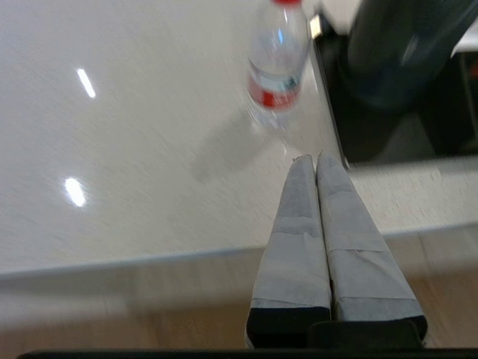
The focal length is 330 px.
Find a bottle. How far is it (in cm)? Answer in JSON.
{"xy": [281, 36], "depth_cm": 31.5}
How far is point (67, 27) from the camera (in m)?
0.489
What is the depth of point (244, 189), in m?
0.421
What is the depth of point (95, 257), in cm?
37.0
